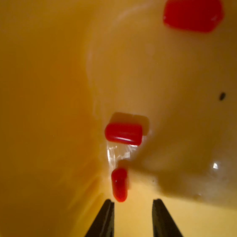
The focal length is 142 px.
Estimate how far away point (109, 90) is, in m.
0.087
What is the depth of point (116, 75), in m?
0.082
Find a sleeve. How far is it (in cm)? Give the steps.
Position in the image: (120, 184)
Opposite edges: (118, 167), (121, 202)
Size in the image = sqrt((121 - 118)**2 + (202 - 167)**2) = 35 px
Actual size ~ 2.6 cm
Distance = focal length * actual size / size in the image = 142 * 2.6 / 35 = 10.5 cm
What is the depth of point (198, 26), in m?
0.063
